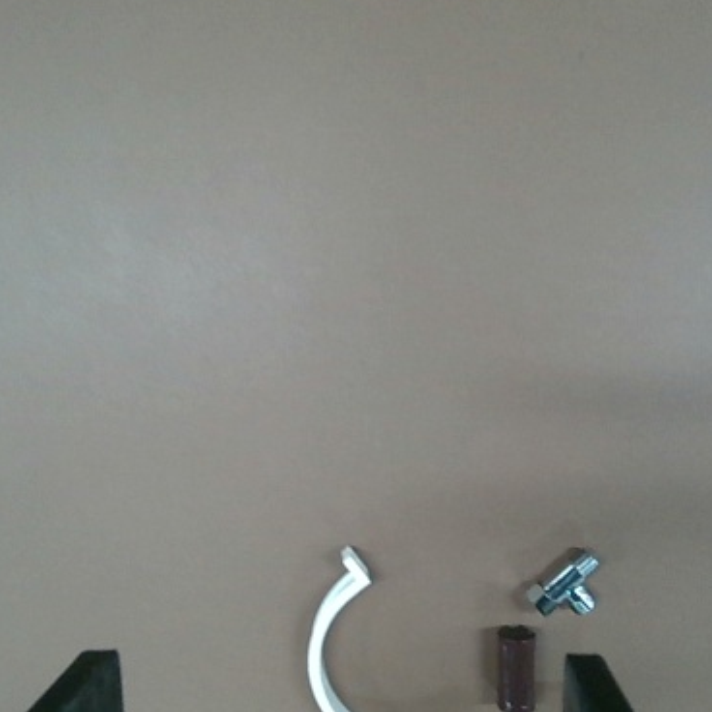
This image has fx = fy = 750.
Gripper's leading side when heading for the metal fitting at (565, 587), camera view: left or right?
Answer: right
Suppose I mirror this picture across its horizontal axis. Would the metal fitting then appear on the left or right?
Answer: right
